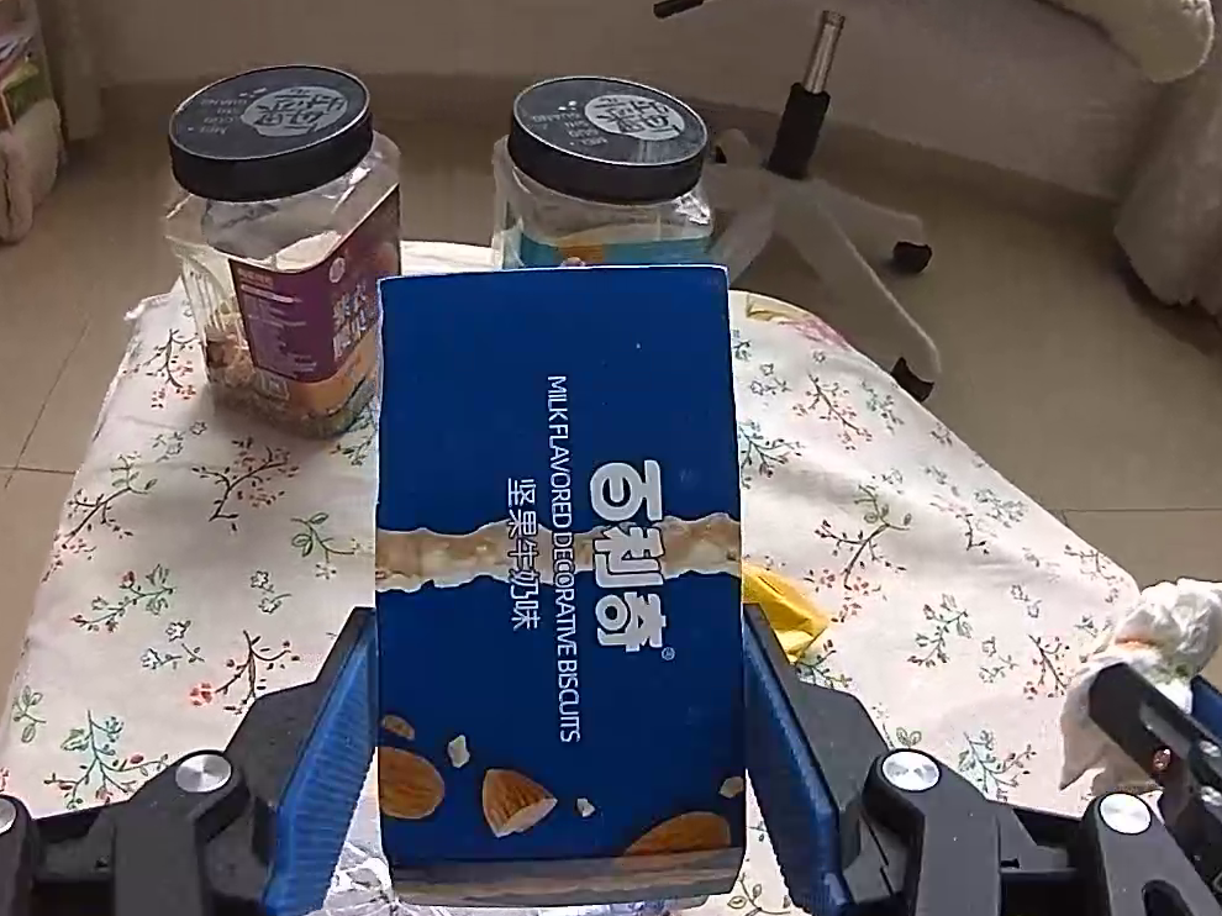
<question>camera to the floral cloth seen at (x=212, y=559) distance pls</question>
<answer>13.0 in</answer>
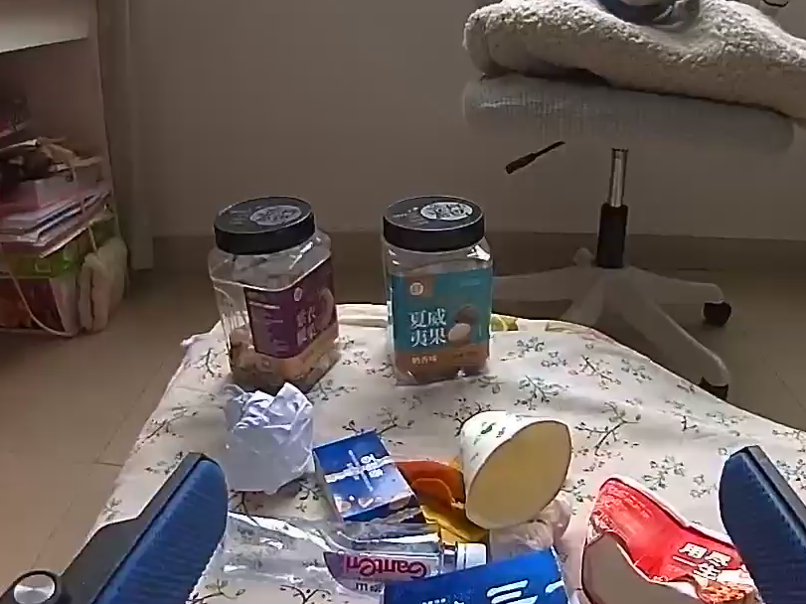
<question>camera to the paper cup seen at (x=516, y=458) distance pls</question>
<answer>14.9 in</answer>
